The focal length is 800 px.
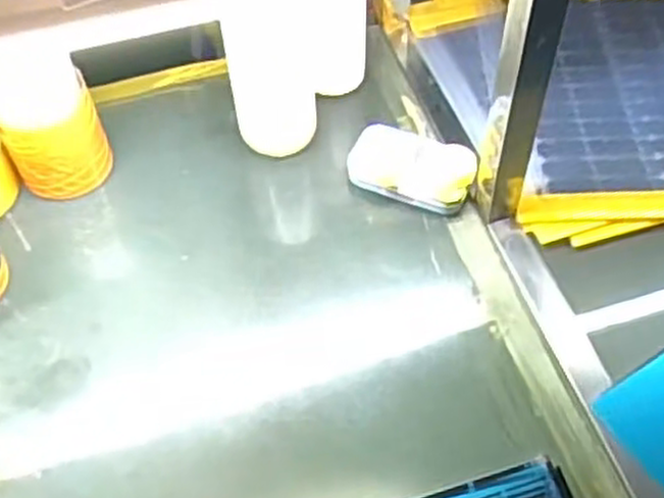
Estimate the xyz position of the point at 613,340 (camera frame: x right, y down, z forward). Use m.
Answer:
(0.217, 0.070, 0.606)

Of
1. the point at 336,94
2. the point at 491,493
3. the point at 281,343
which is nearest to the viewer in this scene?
the point at 491,493

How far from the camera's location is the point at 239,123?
28.07 inches

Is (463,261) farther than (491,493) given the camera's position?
Yes

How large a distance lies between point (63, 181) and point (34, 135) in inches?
1.85

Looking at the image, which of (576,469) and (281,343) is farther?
(281,343)

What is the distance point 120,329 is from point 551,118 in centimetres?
42.9

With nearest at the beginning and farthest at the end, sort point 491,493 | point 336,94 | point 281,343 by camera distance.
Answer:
point 491,493, point 281,343, point 336,94

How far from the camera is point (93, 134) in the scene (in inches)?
27.56

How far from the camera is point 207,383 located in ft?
1.984

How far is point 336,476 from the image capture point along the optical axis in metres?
0.569

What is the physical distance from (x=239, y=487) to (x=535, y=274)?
29.5cm

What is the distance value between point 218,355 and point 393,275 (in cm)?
15.9

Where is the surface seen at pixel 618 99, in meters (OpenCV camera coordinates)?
(0.272, -0.142, 0.747)

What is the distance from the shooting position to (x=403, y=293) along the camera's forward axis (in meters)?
0.658

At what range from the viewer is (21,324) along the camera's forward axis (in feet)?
2.139

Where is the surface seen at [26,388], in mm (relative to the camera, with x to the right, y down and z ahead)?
(-230, 105, 614)

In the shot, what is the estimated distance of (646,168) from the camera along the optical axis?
70.2 centimetres

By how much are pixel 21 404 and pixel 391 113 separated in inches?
16.00

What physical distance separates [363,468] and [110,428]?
0.187 metres

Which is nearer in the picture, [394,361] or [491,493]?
[491,493]

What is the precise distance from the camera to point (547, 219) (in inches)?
26.50

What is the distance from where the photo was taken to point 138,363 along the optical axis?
61.9cm
